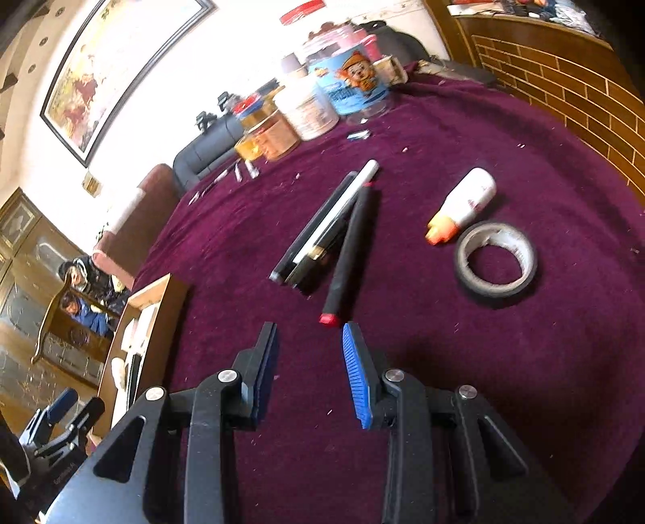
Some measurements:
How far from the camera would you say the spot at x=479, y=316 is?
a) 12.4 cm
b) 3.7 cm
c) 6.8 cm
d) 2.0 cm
a

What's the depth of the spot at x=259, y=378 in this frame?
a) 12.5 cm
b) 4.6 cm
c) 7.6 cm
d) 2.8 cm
c

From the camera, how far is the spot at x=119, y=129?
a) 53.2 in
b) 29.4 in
a

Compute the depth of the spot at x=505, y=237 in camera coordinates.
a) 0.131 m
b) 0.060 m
a

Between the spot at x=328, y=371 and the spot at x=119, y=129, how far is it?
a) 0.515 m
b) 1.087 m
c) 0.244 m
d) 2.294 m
d

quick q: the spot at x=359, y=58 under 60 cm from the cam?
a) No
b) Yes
b

